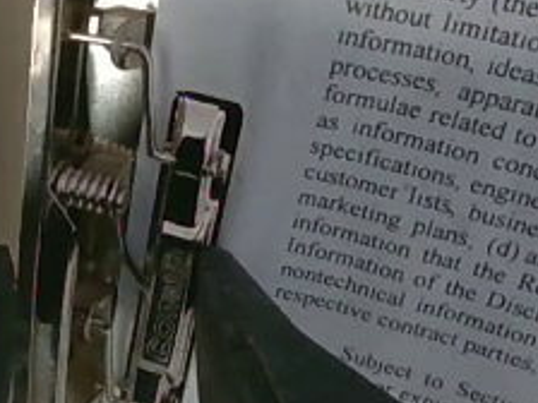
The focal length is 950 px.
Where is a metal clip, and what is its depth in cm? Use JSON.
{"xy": [94, 27], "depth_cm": 12.8}
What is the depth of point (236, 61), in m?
0.122
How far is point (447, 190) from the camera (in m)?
0.120
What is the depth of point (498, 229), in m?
0.120
